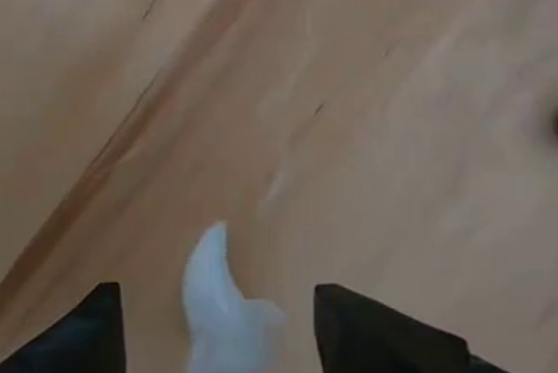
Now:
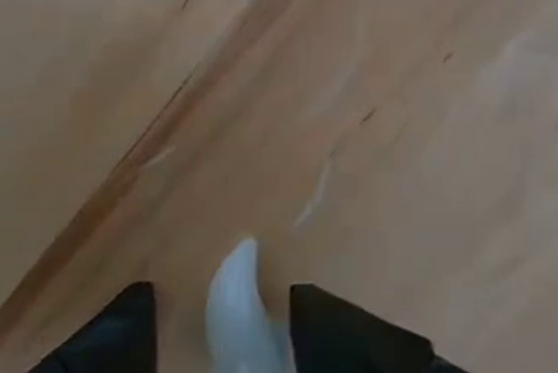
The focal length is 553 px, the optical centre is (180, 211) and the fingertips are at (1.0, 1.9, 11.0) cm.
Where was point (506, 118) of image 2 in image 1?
[444, 106]
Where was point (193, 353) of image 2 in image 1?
[172, 331]
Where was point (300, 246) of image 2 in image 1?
[265, 226]
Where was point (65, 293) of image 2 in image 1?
[48, 285]
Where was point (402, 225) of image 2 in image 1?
[358, 204]
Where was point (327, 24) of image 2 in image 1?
[277, 31]
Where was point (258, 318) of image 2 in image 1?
[230, 295]
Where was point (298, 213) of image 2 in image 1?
[263, 197]
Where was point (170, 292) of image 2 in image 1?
[141, 282]
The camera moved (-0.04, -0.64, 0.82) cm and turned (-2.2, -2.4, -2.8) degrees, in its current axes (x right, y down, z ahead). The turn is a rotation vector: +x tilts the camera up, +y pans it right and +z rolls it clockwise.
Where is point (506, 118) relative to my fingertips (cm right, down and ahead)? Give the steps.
Same point in image 1: (444, 106)
Lens distortion: small
With the camera's turn undone = (444, 106) rotated by (2.2, 2.4, 2.8) degrees = (481, 95)
Disparity in x = 481 − 506 = -25 px
Pixels from centre = 481 − 180 = 301 px
Depth = (focal length × move right − pixels from centre × move ahead) ÷ disparity = (553 × (-0.04) − 301 × 0.82) ÷ (-25) = (-22.12 − 246.82) ÷ (-25) = -268.94 ÷ (-25) = 10.8 cm
Right of the camera = (x − centre x) × depth ÷ focal length = (506 − 180) × 10.8 ÷ 553 = 6.4 cm
Down from the camera = (y − centre y) × depth ÷ focal length = (118 − 211) × 10.8 ÷ 553 = -1.8 cm
From the fingertips = (right, down, depth) − fingertips = (6.4, -1.8, 10.8) − (1.0, 1.9, 11.0) = (5.4, -3.7, -0.2) cm
Between the fingers? no
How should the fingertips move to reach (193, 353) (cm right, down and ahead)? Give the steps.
Same point in image 1: (172, 331)
Lens distortion: small
With the camera's turn undone = (172, 331) rotated by (2.2, 2.4, 2.8) degrees = (190, 309)
Disparity in y = 309 − 353 = -44 px
Pixels from centre = 309 − 211 = 98 px
Depth = (focal length × move down − pixels from centre × move ahead) ÷ disparity = (553 × (-0.64) − 98 × 0.82) ÷ (-44) = (-353.92 − 80.36) ÷ (-44) = -434.28 ÷ (-44) = 9.9 cm
Right of the camera = (x − centre x) × depth ÷ focal length = (193 − 180) × 9.9 ÷ 553 = 0.2 cm
Down from the camera = (y − centre y) × depth ÷ focal length = (353 − 211) × 9.9 ÷ 553 = 2.5 cm
From the fingertips = (right, down, depth) − fingertips = (0.2, 2.5, 9.9) − (1.0, 1.9, 11.0) = (-0.8, 0.6, -1.1) cm
Between the fingers? yes
